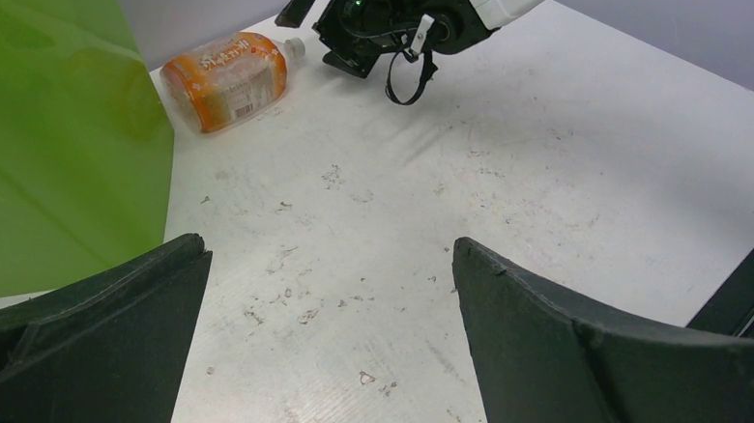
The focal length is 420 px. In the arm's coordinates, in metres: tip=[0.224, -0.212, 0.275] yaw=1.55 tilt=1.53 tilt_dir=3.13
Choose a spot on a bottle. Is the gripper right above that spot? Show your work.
Bottle: at (225, 79)
Spot straight below the gripper: (350, 400)
Error right in the picture ≈ -0.156 m
Error up in the picture ≈ 0.357 m
Picture right, in the arm's axes = (cos(yaw), sin(yaw)) = (cos(1.55), sin(1.55)) = (0.021, 1.000)
Picture up, in the arm's axes = (-sin(yaw), cos(yaw)) = (-1.000, 0.021)
Move = error right · picture right + error up · picture up = -0.156 · (0.021, 1.000) + 0.357 · (-1.000, 0.021) = (-0.360, -0.149) m
New position = tip + move = (0.224, -0.212) + (-0.360, -0.149) = (-0.136, -0.361) m
Length of the move = √((-0.360)² + (-0.149)²) = 0.390 m
Lined up (within 0.02 m)? 0.390 ≥ 0.02, so no
